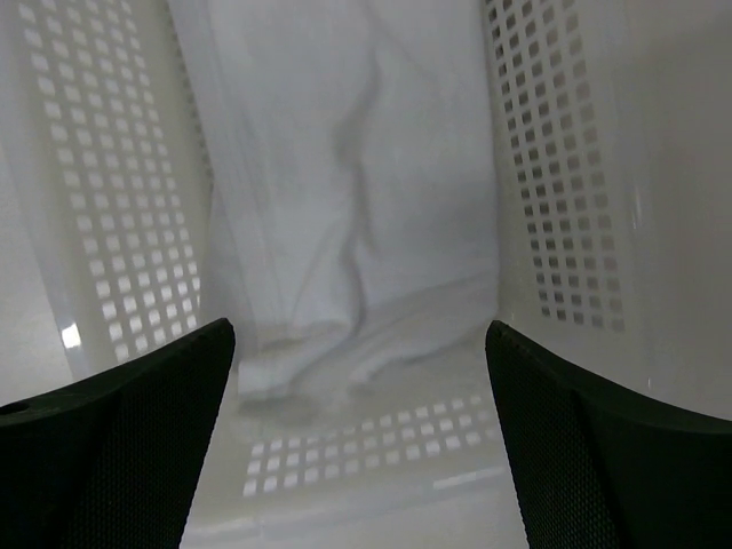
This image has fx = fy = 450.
the basket at 114,172 further than 0.12 meters from cam
Yes or no?
Yes.
Depth estimate for the clothing at 355,206, please. (Unit: meters)
0.288 meters.
Is the point at 82,317 more in the foreground than the point at 324,125? Yes or no?
Yes.
